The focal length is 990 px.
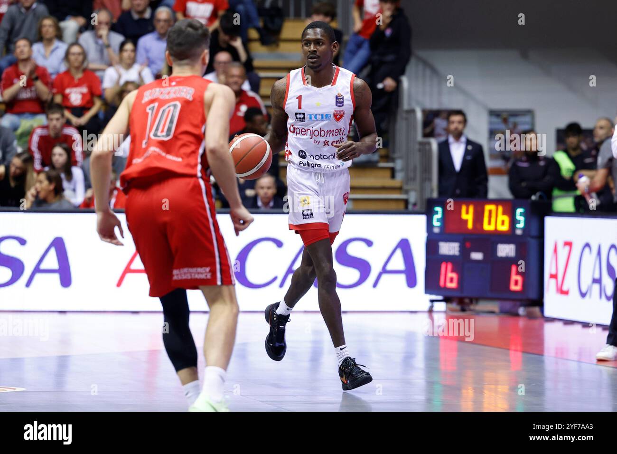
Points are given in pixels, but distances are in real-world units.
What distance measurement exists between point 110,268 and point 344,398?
6.21m

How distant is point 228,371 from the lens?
7656 mm

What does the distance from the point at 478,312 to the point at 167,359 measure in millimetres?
5463

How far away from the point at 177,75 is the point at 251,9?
1118 centimetres

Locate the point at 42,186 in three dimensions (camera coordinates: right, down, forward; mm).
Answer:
(-3370, -508, 12484)

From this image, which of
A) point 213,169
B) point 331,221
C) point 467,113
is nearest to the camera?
point 213,169

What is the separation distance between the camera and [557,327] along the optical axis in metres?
11.2

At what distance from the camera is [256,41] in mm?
17250

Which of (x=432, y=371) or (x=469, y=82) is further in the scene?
(x=469, y=82)

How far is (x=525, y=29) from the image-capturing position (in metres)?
18.9

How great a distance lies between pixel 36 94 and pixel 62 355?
6969 millimetres

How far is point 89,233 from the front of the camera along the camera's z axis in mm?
12141

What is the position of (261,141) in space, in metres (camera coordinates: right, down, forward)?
(-0.36, -0.65, 7.43)

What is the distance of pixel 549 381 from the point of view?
24.2 feet

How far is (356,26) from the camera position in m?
15.7

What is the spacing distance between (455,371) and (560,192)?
23.1 ft

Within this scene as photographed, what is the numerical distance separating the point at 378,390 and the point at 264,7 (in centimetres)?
1129

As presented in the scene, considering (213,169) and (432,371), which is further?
(432,371)

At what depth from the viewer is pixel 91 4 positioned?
1612 centimetres

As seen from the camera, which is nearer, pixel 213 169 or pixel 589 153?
pixel 213 169

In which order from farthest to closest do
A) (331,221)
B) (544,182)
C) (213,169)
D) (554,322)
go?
(544,182), (554,322), (331,221), (213,169)

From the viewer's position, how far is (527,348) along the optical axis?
9.41 m

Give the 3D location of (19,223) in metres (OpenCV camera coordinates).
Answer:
(-3.51, -0.04, 11.99)
